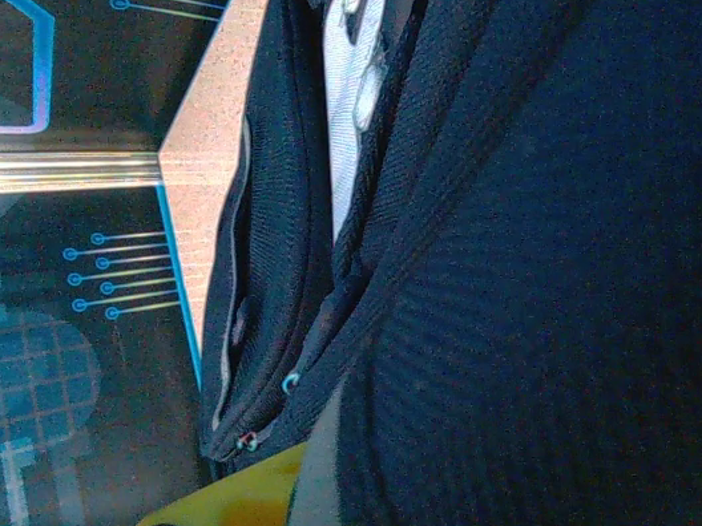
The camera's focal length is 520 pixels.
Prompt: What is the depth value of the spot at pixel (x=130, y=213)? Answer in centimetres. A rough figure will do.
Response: The camera is 77 centimetres from the spot at pixel (x=130, y=213).

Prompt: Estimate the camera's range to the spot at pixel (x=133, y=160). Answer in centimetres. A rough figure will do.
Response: Roughly 76 centimetres.

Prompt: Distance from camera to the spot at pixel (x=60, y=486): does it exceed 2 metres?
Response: No.

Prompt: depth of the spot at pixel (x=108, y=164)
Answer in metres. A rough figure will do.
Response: Somewhere near 0.75 metres.

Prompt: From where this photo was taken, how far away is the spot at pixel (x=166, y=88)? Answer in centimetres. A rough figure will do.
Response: Estimated at 63 centimetres.

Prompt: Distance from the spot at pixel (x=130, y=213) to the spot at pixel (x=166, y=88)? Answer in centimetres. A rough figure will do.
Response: Around 22 centimetres.

